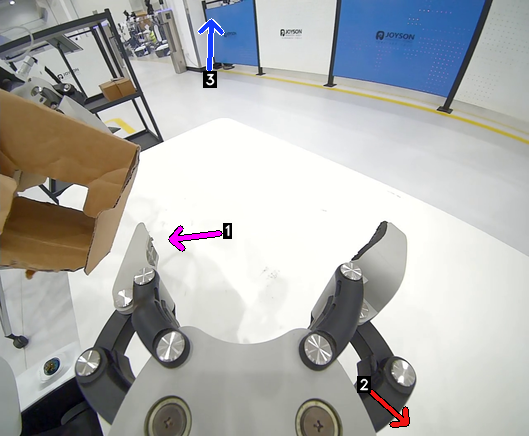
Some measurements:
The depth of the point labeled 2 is seven inches.
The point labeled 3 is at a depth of one hundred twenty-four inches.
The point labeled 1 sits fifteen inches from the camera.
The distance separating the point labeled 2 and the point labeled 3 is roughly one hundred eighty-six inches.
